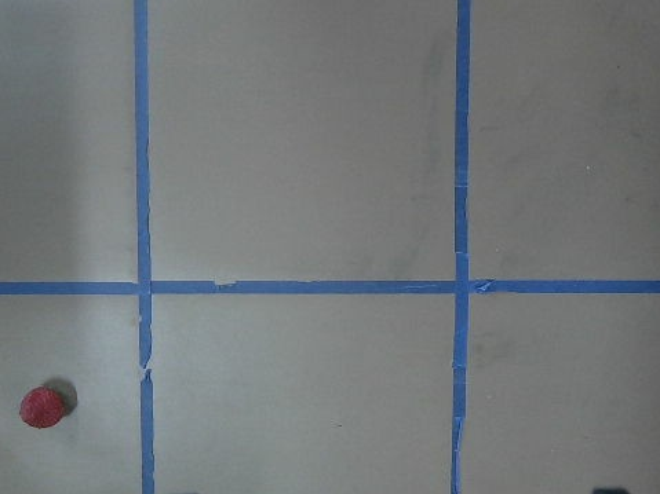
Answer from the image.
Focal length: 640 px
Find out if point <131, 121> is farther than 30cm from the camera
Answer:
yes
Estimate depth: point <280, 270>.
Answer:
49.0cm
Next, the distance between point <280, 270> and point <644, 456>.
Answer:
31.4cm
